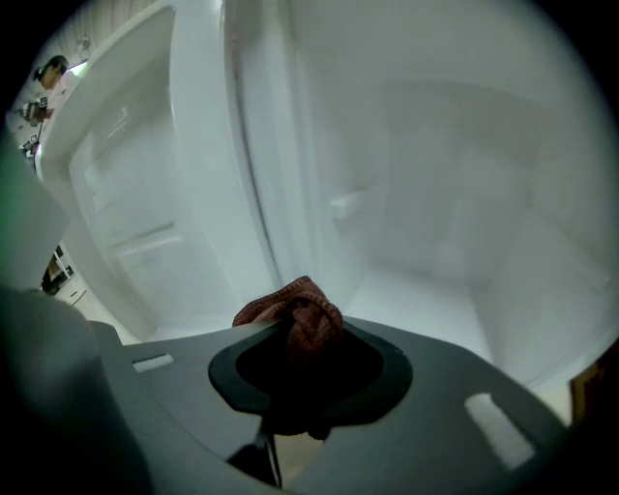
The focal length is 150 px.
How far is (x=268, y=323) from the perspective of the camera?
0.277ft

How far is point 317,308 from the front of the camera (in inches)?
3.48

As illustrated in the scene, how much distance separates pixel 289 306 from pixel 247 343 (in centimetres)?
3.8

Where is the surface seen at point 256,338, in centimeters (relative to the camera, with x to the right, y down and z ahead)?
(-2.8, 5.0, 6.5)

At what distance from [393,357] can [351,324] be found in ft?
0.112

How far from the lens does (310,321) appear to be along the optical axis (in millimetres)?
86

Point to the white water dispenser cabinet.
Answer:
(435,193)

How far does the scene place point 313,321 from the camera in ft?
0.283

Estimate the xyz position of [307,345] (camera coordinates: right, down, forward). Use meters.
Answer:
(-0.003, 0.064, 0.080)

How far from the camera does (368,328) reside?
7.3 cm

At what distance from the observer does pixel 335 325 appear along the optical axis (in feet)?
0.260

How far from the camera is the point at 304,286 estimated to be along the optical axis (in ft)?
0.328

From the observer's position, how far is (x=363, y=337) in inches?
2.57
